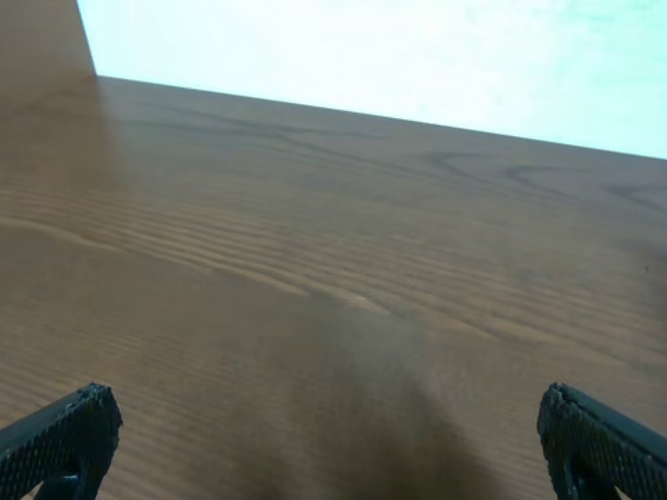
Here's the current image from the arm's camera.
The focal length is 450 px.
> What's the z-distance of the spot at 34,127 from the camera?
532 millimeters
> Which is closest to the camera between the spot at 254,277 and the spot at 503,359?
the spot at 503,359
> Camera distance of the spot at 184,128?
546 millimeters
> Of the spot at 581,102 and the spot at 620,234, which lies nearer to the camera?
the spot at 620,234
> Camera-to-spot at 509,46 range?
513 millimeters
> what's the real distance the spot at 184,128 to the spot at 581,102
472 millimeters
